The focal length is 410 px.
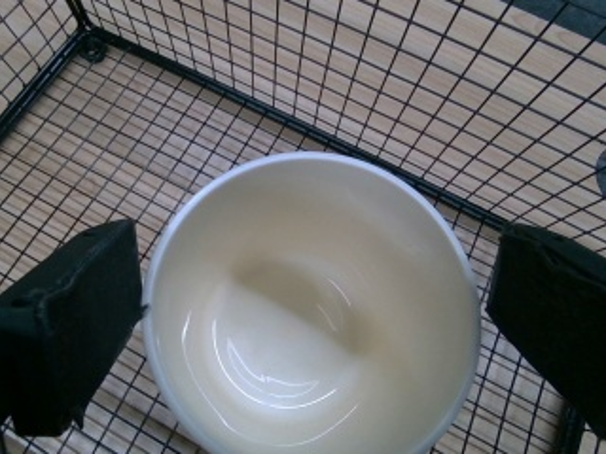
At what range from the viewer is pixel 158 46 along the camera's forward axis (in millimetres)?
235

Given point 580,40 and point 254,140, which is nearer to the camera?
point 254,140

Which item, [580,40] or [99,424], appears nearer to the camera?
[99,424]

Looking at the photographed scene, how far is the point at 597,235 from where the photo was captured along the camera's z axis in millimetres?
225

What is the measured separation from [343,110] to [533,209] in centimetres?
11.1

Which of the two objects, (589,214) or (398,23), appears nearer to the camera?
(589,214)

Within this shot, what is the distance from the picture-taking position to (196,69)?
0.23 meters

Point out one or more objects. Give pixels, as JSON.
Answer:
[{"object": "white bowl", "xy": [309, 313]}, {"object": "black wire basket", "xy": [163, 65]}]

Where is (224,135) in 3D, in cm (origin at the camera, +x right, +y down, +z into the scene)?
(-4.3, -5.0, 22.1)

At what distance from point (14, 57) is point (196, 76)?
107mm

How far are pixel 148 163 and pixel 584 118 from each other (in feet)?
0.81

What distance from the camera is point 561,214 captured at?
0.23 m

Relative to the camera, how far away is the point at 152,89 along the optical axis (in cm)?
22.6

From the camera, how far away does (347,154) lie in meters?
0.22

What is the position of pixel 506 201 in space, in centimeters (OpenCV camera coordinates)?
(10.8, -1.4, 22.5)

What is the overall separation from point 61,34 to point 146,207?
126 mm

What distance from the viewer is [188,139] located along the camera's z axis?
0.22 m

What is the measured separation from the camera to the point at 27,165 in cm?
20.7
